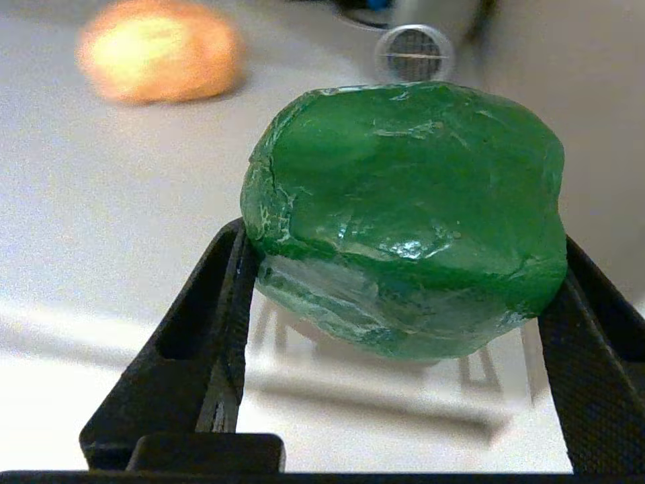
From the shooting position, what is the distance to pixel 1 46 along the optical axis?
0.366m

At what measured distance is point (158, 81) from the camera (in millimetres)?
310

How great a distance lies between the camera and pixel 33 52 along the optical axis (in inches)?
14.23

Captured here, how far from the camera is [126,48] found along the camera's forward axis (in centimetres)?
29.5

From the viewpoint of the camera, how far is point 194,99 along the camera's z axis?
0.339 m

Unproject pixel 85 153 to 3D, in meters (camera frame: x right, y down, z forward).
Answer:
(-0.157, -0.059, 0.298)

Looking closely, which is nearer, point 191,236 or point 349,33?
point 191,236

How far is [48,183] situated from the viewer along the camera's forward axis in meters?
0.283

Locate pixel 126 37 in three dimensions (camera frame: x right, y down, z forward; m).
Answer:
(-0.129, -0.135, 0.293)

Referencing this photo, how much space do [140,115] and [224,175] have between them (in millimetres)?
86

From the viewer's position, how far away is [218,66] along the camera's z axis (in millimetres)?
323

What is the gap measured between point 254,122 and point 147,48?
0.083 meters

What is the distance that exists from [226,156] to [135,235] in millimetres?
82

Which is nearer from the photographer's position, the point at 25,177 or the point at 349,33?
the point at 25,177

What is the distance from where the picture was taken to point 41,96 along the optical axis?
327mm

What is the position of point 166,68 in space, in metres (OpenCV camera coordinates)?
(-0.107, -0.120, 0.305)

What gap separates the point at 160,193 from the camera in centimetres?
28.1

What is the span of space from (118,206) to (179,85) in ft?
0.334

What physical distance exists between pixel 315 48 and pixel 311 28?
3.4 cm

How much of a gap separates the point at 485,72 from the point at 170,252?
320 mm
